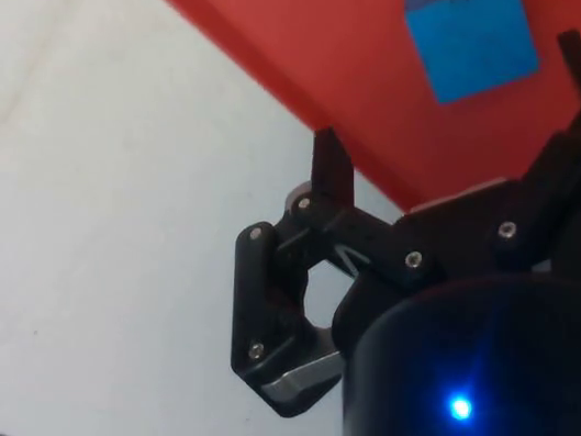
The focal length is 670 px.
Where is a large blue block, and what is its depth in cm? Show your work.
Location: (471, 22)
Edge pixels: (413, 42), (521, 4)
Size in the image = √((521 - 413)² + (42 - 4)²) = 114 px
True size ≈ 4.9 cm
Distance from the camera = focal length · true size / size in the image = 670 · 4.9 / 114 = 28.8 cm
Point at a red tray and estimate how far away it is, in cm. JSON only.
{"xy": [275, 8], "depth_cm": 35.3}
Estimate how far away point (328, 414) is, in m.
0.563
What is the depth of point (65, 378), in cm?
56.4
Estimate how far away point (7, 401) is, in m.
0.591
